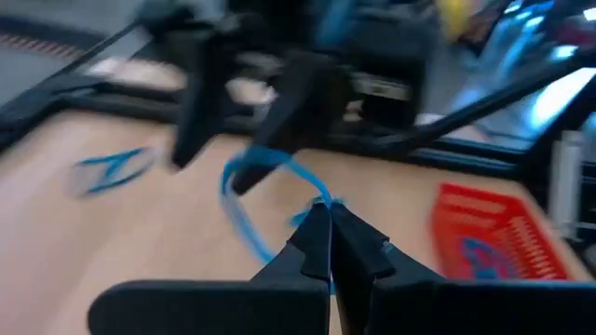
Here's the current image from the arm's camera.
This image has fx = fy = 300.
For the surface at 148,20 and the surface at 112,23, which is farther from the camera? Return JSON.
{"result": "surface at 112,23"}
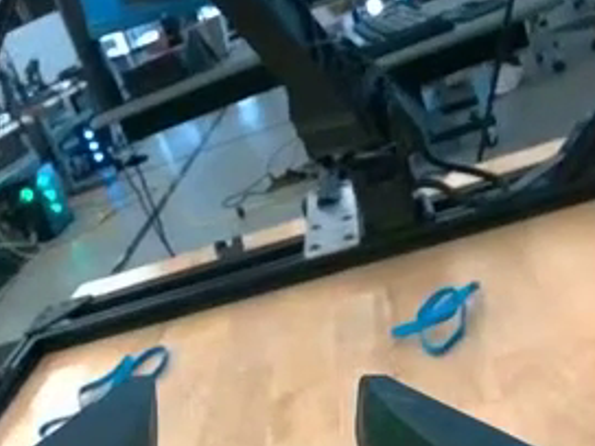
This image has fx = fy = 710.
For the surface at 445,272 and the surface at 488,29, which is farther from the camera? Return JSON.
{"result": "surface at 488,29"}
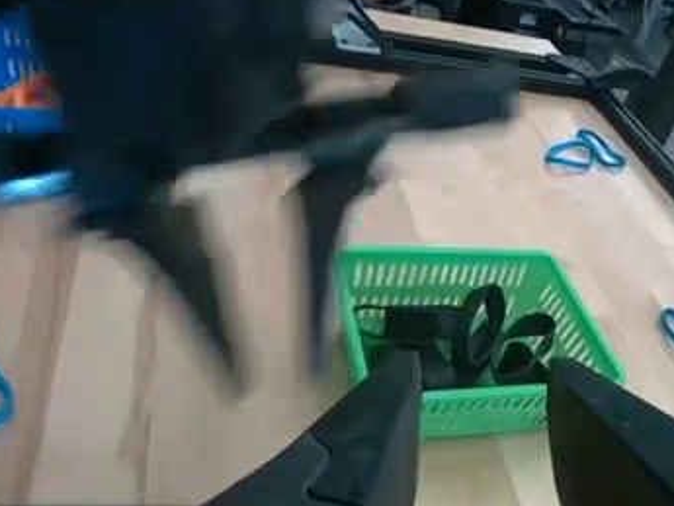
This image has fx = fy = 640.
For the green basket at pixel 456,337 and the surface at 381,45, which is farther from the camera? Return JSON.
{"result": "surface at 381,45"}
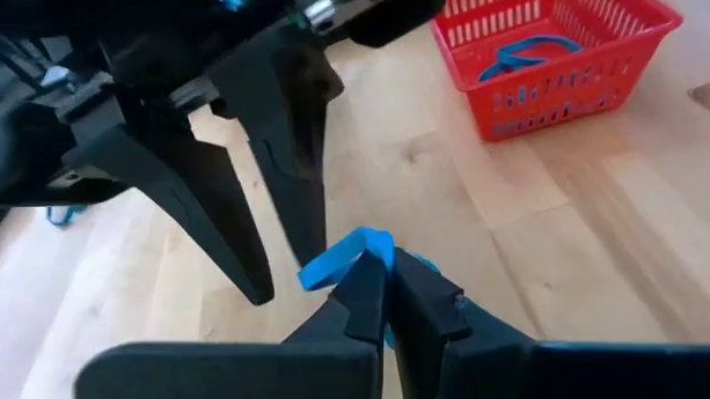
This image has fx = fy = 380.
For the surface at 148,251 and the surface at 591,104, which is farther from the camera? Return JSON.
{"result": "surface at 148,251"}
